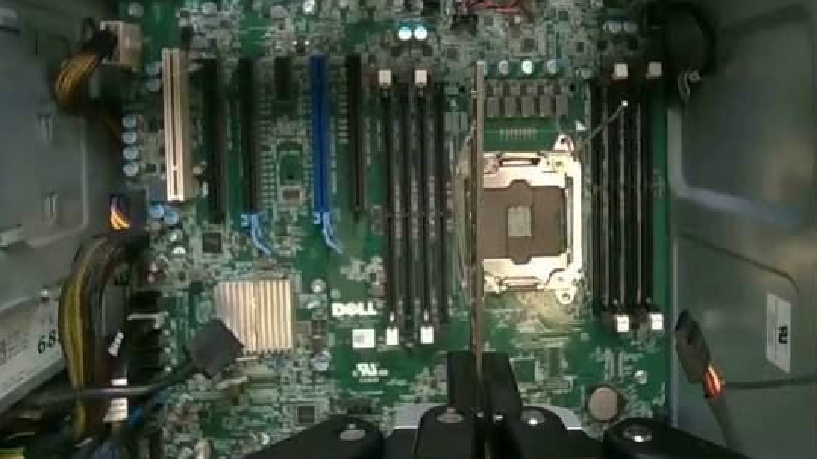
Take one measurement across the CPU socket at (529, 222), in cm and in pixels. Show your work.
True size ~ 8.3 cm
Edge pixels: (529, 153), (529, 290)
Apparent size = 290 - 153 = 137 px
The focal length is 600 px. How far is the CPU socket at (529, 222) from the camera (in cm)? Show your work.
Distance from the camera = focal length * true size / apparent size = 600 * 8.3 / 137 = 36.4 cm
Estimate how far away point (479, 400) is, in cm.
12.0
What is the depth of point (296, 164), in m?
0.358
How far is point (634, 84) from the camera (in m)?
0.358
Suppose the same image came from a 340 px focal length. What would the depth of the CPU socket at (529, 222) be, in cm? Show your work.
Distance from the camera = focal length * true size / apparent size = 340 * 8.3 / 137 = 20.6 cm
